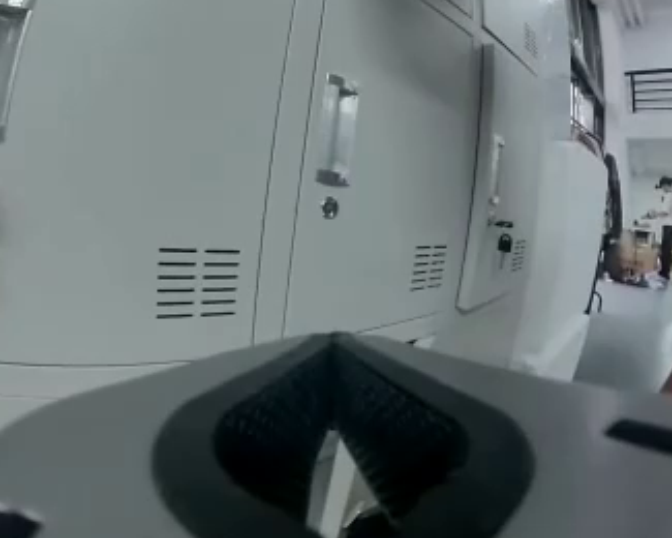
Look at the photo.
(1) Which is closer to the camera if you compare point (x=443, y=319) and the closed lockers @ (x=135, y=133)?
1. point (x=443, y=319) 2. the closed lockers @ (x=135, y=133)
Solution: 2. the closed lockers @ (x=135, y=133)
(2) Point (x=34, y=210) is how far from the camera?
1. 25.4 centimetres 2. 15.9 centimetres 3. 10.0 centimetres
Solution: 2. 15.9 centimetres
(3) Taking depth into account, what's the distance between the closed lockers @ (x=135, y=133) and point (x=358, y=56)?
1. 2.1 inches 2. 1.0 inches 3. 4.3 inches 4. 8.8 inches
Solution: 4. 8.8 inches
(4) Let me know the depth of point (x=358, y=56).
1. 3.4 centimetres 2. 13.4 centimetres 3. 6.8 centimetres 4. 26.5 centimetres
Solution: 4. 26.5 centimetres
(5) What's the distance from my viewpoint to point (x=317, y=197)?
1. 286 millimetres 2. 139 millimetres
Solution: 1. 286 millimetres
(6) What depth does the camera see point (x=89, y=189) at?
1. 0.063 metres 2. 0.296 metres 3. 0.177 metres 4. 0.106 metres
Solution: 3. 0.177 metres
